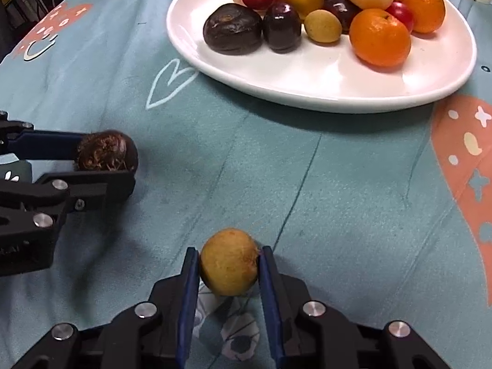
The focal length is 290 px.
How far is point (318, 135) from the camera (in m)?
0.156
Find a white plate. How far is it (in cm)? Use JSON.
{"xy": [315, 77], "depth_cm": 17.3}
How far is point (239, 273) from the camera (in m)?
0.108
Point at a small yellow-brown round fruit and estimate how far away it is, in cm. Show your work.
Location: (230, 252)
Edges: (229, 228), (229, 295)
Span in the image = 295 − 228 = 67 px
Physical span ≈ 2.8 cm
Depth = focal length × physical span ÷ span in the image = 290 × 2.8 ÷ 67 = 12.1 cm
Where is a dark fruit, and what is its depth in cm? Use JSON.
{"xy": [233, 29], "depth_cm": 17.9}
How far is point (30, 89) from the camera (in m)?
0.256
